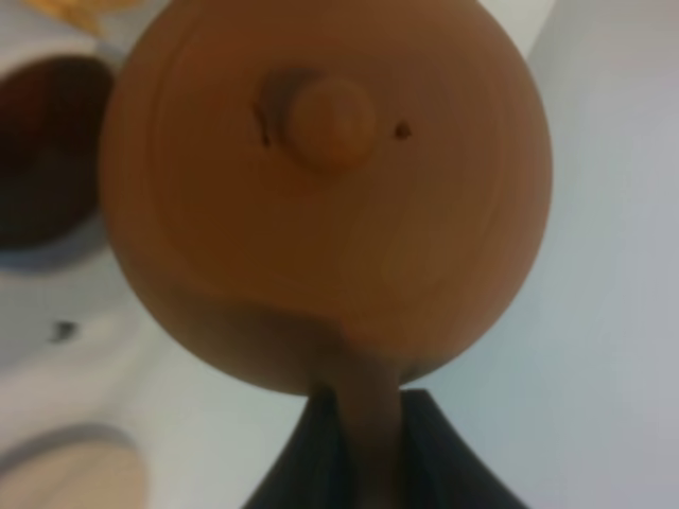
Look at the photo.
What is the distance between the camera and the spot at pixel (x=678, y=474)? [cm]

The depth is 48.3 centimetres.

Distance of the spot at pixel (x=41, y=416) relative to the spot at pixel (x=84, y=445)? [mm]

They're about 27 millimetres apart.

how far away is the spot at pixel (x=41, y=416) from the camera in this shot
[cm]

About 21.9 centimetres.

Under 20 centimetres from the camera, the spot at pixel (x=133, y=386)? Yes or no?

No.

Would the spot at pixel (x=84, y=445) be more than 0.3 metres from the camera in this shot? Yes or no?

No.

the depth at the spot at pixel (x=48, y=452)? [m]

It's roughly 0.226 metres from the lens.

